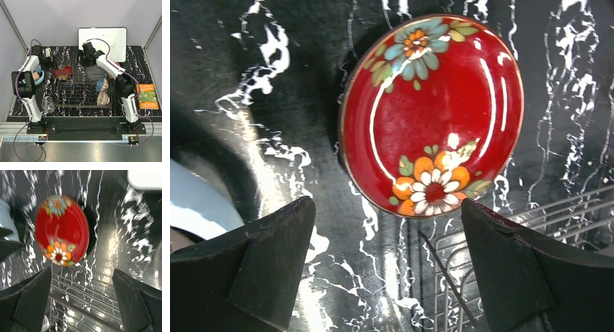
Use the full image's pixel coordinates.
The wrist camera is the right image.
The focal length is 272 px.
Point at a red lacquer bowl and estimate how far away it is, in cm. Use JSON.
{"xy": [430, 114], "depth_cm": 21.6}
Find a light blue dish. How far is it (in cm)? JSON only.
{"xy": [198, 207], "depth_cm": 13.6}
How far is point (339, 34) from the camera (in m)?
0.18
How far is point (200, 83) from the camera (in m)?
0.16
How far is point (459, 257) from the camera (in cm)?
30.1
